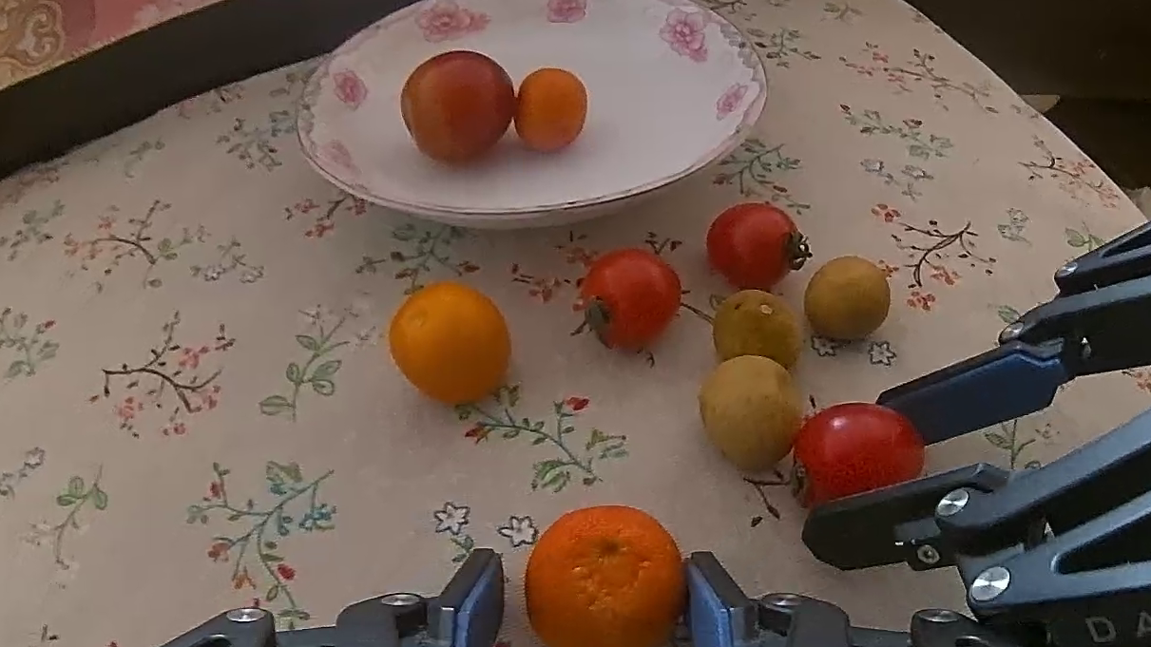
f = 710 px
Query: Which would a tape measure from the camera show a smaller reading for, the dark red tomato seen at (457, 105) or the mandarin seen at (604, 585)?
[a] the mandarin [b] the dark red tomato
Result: [a] the mandarin
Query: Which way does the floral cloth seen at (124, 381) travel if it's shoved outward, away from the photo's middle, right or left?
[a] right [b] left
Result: [b] left
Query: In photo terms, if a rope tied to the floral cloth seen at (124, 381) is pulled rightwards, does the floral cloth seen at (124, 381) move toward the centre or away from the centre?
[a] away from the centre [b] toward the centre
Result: [b] toward the centre
